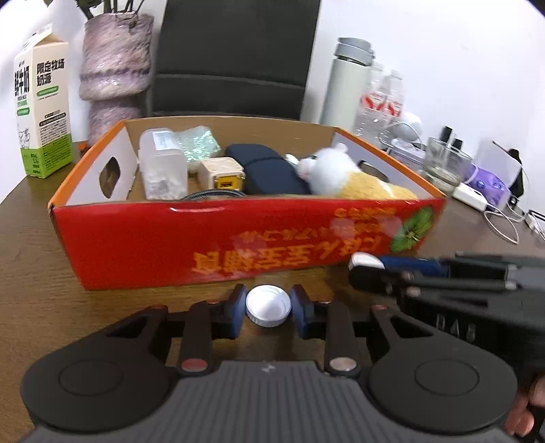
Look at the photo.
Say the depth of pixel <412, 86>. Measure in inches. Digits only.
20.7
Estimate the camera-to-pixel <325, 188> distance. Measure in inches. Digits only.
8.8
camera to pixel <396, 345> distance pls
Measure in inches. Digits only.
2.5
